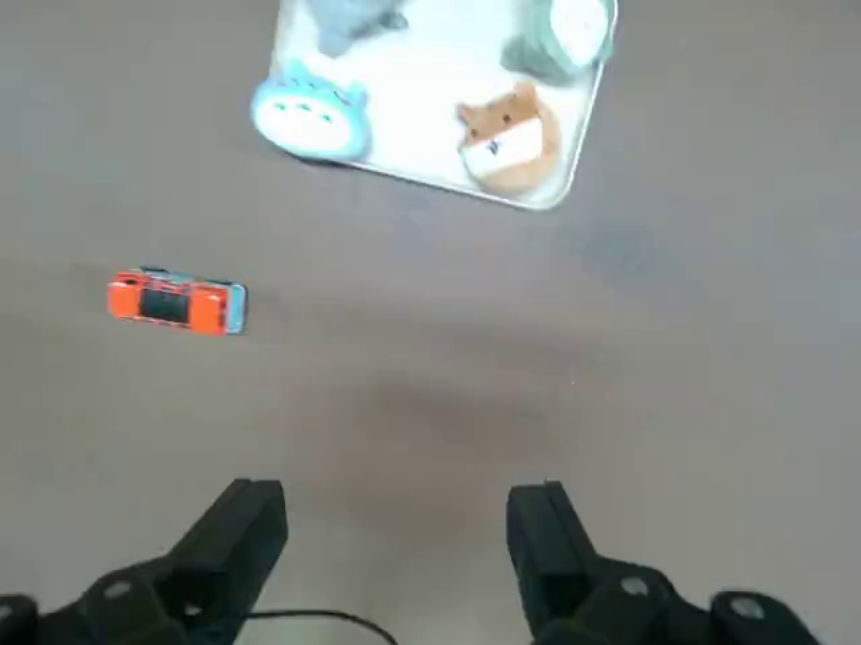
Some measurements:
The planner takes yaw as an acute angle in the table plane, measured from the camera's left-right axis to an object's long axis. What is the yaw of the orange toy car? About 11°.
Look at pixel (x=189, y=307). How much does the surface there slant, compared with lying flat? About 1°.
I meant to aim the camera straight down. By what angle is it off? About 10°.
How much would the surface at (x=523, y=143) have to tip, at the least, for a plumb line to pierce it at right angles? About 9°.
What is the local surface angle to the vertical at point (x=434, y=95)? About 89°.
